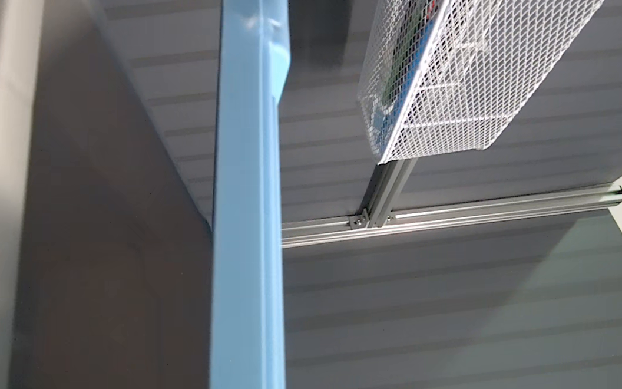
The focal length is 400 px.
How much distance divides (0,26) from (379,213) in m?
0.695

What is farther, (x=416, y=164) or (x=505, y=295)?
(x=505, y=295)

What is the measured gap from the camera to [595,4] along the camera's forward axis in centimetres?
28.2

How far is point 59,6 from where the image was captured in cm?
12.6

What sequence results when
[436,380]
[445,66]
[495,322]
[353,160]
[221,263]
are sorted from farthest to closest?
1. [495,322]
2. [436,380]
3. [353,160]
4. [445,66]
5. [221,263]

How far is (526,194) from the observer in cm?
83.3

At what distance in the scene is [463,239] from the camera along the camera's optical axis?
32.28 inches

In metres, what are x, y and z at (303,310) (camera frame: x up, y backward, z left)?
(-0.205, -0.733, 0.020)

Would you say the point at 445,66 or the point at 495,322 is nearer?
the point at 445,66

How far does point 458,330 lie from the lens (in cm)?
73.7

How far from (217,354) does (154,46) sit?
40.1cm

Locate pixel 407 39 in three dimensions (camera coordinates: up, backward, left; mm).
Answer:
(105, -309, -67)

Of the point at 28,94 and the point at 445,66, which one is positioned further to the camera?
the point at 445,66

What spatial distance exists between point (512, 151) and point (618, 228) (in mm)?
339

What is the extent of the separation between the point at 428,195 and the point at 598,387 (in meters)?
0.399

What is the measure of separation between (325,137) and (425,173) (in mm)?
219

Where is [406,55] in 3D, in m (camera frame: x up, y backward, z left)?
(0.096, -0.316, -0.068)

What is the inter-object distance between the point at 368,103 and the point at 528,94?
13.3cm

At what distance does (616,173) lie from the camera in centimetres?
82.4

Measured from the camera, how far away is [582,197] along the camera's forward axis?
0.851 metres

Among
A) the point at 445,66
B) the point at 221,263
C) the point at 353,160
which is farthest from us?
the point at 353,160

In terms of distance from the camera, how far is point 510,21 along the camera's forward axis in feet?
0.941

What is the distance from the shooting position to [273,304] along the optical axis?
0.211ft
